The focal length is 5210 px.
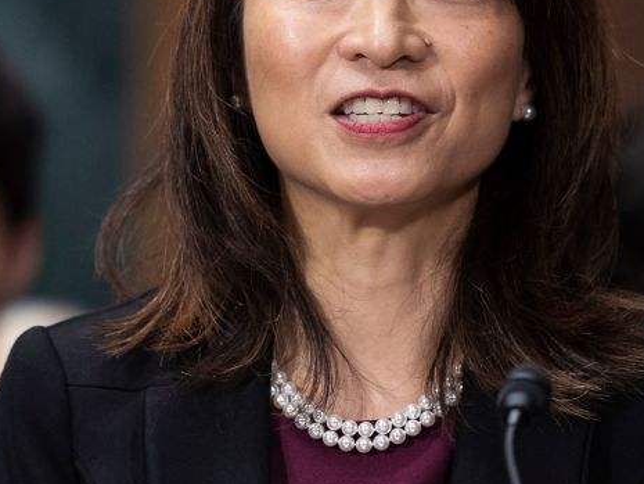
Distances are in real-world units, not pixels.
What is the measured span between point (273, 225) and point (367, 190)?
0.24m

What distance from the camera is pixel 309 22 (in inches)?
155

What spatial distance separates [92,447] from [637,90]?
638 centimetres

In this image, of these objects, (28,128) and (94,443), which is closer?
(94,443)

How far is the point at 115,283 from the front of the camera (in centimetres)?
451

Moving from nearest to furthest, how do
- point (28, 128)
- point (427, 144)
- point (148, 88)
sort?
point (427, 144)
point (28, 128)
point (148, 88)

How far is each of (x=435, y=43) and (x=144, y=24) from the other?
704cm

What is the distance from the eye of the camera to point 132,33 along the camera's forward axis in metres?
11.0

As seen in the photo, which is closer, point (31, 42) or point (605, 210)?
point (605, 210)

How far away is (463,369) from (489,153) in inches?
6.7

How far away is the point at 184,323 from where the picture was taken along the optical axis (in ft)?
13.4

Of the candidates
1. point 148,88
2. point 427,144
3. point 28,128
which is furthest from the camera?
point 148,88

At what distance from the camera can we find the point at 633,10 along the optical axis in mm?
10584

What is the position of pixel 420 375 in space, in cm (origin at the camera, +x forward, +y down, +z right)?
(410, 10, 8)

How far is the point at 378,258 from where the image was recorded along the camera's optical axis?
4.13 meters

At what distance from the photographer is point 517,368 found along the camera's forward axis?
3700 mm

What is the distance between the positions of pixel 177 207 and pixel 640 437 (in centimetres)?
47

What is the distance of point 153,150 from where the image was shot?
447 cm

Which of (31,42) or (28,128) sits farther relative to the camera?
(31,42)

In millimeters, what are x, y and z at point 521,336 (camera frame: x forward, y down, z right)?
(4089, 74, 156)

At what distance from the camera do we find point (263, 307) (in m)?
4.13

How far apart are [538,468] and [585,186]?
1.37ft

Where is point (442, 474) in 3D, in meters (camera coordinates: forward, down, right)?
(4.00, 0.18, 0.09)
